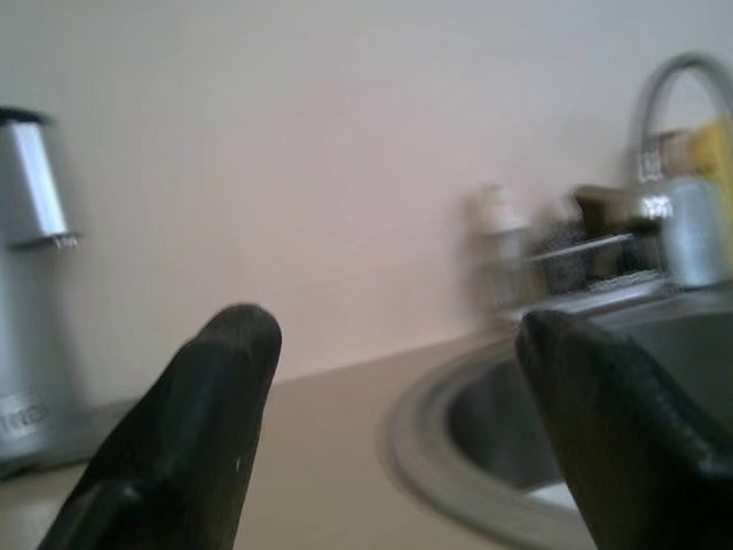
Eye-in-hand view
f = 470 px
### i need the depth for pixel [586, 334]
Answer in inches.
3.1 in, roughly.

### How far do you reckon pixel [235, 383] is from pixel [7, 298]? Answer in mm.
599 mm

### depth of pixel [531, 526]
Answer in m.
It's roughly 0.206 m from the lens.

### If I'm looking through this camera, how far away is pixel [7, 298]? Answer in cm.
52.6 cm or so.

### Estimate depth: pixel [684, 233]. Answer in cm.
Roughly 54.2 cm.

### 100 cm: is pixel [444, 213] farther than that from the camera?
no

